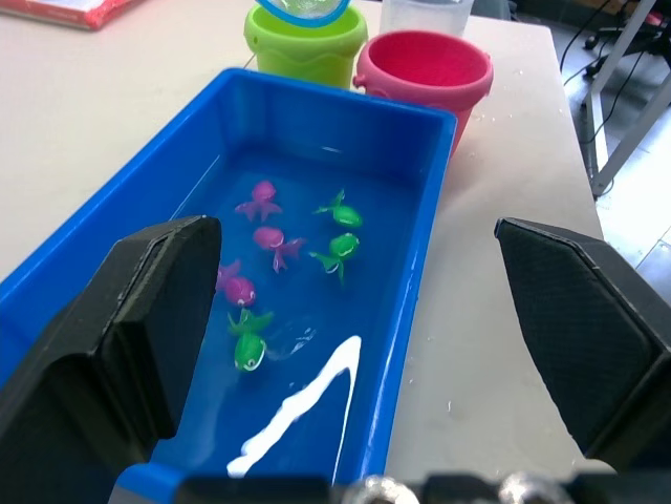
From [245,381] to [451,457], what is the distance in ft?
0.391

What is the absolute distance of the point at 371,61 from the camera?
13.26 inches

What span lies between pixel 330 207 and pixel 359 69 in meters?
0.117

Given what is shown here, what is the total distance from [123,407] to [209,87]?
30.8cm

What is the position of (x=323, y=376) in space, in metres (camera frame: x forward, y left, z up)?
(0.239, 0.007, -0.072)

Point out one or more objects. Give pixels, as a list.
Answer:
- cup (426, 14)

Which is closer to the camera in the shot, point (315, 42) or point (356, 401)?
point (356, 401)

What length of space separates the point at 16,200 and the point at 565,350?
0.423m

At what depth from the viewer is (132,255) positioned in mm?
69

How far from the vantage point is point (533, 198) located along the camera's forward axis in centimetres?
37.3

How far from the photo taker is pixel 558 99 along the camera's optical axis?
49.8 centimetres

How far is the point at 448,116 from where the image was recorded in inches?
12.19

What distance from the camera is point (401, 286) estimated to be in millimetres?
215

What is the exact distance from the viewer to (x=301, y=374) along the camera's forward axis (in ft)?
0.780

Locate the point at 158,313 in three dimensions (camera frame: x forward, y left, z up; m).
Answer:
(0.062, 0.027, -0.009)

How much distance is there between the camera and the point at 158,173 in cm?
27.4

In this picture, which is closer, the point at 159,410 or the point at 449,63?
the point at 159,410

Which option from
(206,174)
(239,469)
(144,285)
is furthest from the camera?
(206,174)
